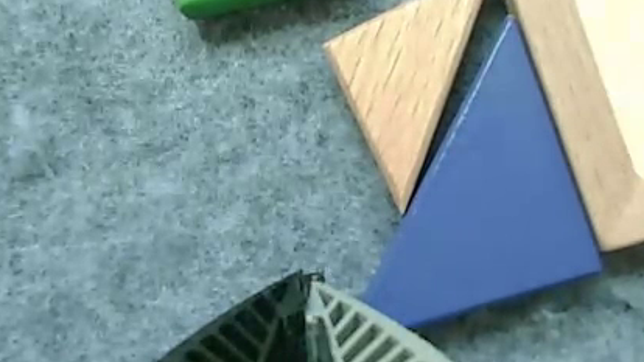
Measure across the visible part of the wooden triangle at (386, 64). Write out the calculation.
Real size ≈ 2.3 cm
Edges: (327, 43), (450, 87)
Apparent size = sqrt((450 - 327)^2 + (87 - 43)^2) = 131 px
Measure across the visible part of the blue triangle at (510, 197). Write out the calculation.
Real size ≈ 3.0 cm
Edges: (435, 159), (595, 242)
Apparent size = sqrt((595 - 435)^2 + (242 - 159)^2) = 180 px
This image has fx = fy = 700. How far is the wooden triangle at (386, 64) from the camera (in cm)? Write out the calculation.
Distance = focal length * real size / apparent size = 700 * 2.3 / 131 = 12.3 cm
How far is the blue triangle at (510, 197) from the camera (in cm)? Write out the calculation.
Distance = focal length * real size / apparent size = 700 * 3.0 / 180 = 11.7 cm
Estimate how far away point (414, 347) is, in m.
0.10
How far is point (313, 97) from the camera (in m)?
0.14
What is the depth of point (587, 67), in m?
0.12
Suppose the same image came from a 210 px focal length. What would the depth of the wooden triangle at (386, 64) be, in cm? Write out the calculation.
Distance = focal length * real size / apparent size = 210 * 2.3 / 131 = 3.7 cm
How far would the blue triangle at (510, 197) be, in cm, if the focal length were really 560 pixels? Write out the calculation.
Distance = focal length * real size / apparent size = 560 * 3.0 / 180 = 9.3 cm
